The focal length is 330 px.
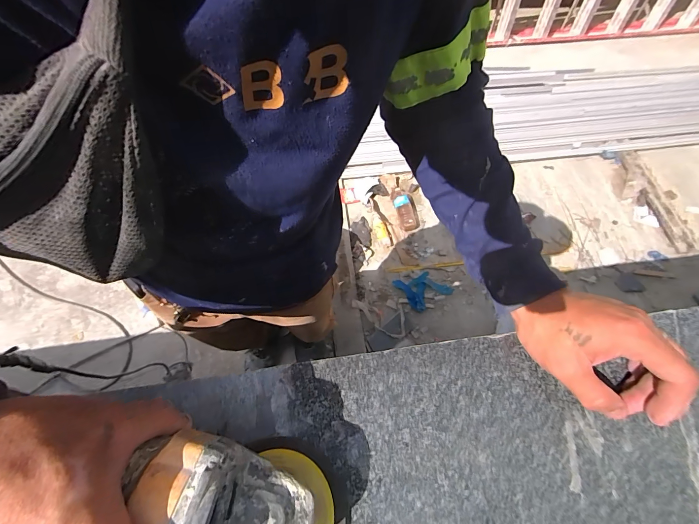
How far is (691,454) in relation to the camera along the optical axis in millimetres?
252

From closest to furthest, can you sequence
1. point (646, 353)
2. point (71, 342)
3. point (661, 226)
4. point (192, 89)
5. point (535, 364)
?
point (192, 89) → point (646, 353) → point (535, 364) → point (71, 342) → point (661, 226)

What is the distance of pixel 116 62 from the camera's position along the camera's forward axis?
0.483 ft

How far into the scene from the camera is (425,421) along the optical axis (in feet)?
0.866

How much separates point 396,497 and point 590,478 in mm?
148

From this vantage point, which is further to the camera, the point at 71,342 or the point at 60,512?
the point at 71,342

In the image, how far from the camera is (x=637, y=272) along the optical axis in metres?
1.449

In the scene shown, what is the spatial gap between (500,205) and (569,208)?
1706mm

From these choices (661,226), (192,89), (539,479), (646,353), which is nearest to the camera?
(192,89)

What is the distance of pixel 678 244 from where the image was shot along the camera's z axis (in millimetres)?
1568

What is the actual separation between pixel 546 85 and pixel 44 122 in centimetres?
257.5

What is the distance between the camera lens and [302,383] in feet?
0.902

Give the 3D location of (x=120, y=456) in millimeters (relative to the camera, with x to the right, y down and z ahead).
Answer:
(-114, 97, 162)

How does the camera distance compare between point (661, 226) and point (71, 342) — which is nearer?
point (71, 342)

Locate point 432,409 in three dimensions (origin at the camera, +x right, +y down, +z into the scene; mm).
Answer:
(68, 121, 267)

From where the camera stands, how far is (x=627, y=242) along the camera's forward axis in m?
1.590

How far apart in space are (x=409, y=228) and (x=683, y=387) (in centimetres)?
144.5

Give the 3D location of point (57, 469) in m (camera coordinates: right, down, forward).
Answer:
(-0.122, 0.087, 0.136)

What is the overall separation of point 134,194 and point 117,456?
138mm

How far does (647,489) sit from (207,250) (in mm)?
405

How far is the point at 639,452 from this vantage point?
0.832ft

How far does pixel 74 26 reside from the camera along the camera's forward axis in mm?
145

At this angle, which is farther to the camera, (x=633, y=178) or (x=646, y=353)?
(x=633, y=178)
